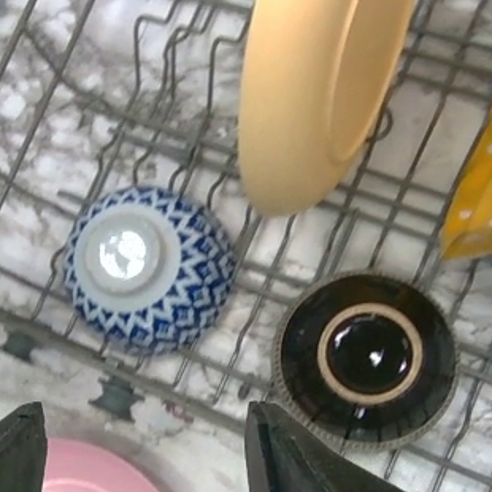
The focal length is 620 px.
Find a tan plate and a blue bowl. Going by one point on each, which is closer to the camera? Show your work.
Tan plate: pixel (332, 13), depth: about 25.5 cm
Blue bowl: pixel (148, 259), depth: about 37.2 cm
Compare the depths: 25.5 < 37.2
Closer: tan plate
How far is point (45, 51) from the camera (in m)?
0.488
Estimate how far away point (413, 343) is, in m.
0.328
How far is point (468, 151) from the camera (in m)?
0.398
